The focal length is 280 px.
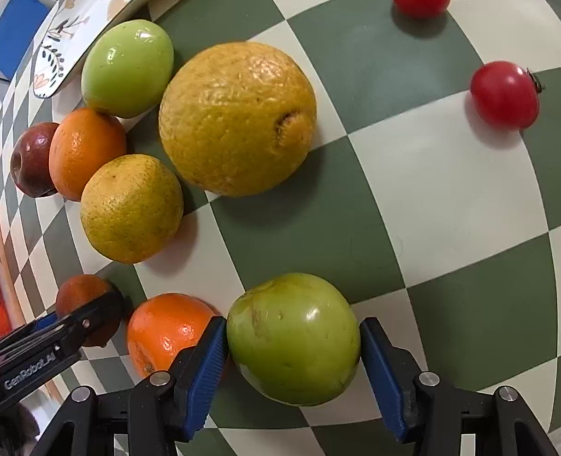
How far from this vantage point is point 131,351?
0.130 m

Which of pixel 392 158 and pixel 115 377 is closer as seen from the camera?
pixel 392 158

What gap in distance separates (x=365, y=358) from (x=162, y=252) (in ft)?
0.426

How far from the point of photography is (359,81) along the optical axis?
113 mm

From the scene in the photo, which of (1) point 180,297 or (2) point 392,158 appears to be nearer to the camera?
(2) point 392,158

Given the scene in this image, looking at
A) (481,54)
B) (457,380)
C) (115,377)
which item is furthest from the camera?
(115,377)

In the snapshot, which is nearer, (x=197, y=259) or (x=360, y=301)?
(x=360, y=301)

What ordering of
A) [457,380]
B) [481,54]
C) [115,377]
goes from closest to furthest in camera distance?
1. [481,54]
2. [457,380]
3. [115,377]

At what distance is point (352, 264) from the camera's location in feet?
0.410

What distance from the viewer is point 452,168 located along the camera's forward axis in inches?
4.08

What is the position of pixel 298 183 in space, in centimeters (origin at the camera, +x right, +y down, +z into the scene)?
(0.8, -2.1, 12.9)

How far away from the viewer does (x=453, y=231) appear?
0.107 m

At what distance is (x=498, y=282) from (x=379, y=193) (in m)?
0.071

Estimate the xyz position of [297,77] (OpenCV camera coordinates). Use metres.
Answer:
(0.005, -0.050, 0.085)

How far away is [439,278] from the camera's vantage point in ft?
0.364

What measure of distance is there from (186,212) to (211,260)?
0.099 ft

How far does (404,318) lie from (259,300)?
0.071 metres

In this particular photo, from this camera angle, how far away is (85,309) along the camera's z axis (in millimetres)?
132

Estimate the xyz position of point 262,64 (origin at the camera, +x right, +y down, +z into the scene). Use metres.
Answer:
(-0.006, -0.052, 0.079)

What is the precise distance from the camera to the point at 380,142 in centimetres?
11.4

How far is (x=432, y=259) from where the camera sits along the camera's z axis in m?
0.112

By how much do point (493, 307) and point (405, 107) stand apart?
0.329 ft

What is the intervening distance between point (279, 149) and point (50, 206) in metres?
0.268
